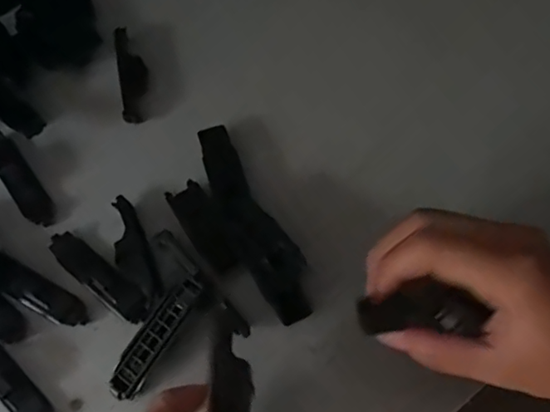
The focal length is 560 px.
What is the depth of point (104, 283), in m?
0.326
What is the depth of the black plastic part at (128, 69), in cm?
38.9
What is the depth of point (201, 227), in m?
0.332
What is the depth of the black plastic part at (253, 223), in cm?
33.2
